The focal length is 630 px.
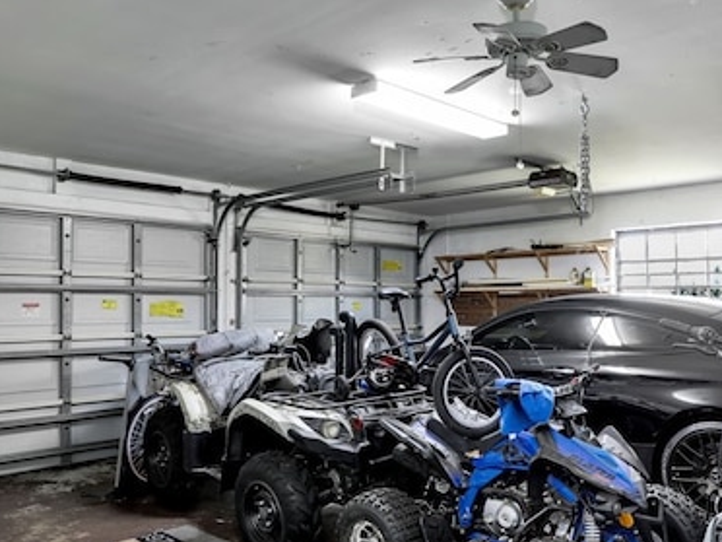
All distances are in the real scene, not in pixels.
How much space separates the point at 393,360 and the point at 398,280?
5.26 metres

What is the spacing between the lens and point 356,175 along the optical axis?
227 inches

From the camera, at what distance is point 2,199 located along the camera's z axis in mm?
5847

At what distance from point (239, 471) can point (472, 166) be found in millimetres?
3682

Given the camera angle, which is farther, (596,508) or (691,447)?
(691,447)

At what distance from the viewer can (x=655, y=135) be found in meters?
4.77

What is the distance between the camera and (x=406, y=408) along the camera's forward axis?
3.66 metres

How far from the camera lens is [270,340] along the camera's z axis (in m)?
5.52

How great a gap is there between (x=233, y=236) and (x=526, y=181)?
330 centimetres

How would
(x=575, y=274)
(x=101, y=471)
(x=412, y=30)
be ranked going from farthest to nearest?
1. (x=575, y=274)
2. (x=101, y=471)
3. (x=412, y=30)

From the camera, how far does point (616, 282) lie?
7.23m

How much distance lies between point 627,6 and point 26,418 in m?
5.77

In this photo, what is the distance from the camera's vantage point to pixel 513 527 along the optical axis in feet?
8.74

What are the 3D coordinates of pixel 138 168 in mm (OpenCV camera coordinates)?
(-2147, -1000, 6472)

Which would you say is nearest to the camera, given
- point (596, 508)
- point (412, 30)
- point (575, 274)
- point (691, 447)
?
point (596, 508)

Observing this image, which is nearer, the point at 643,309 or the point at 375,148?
the point at 643,309

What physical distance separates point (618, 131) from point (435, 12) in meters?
2.50

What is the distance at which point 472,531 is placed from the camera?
290cm

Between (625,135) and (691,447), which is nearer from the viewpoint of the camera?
(691,447)

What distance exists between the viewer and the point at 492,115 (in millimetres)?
4399

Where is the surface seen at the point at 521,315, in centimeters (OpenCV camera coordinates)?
(130, 36, 492)

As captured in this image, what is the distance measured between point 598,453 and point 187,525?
293cm

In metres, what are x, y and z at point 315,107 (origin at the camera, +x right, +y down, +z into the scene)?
(-0.29, -1.10, 4.36)
